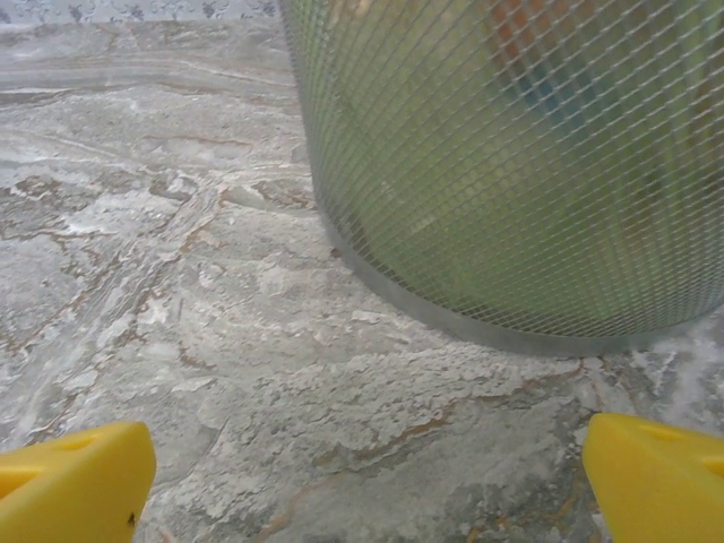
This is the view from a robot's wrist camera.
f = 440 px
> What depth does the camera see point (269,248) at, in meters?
0.208
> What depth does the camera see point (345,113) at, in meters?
0.132
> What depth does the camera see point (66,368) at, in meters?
0.170
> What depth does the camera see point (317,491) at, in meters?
0.143
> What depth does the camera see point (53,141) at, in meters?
0.262
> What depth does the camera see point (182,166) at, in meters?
0.246
